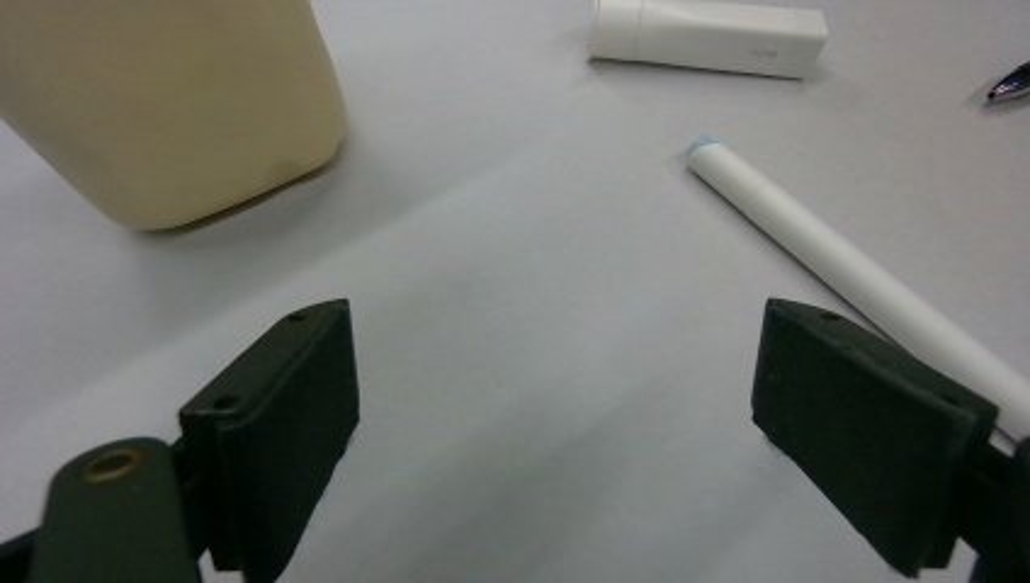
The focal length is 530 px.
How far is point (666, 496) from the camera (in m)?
0.125
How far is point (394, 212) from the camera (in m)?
0.178
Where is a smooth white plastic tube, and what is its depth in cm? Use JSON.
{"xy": [921, 329], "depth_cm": 13.7}
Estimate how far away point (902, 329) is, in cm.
14.0
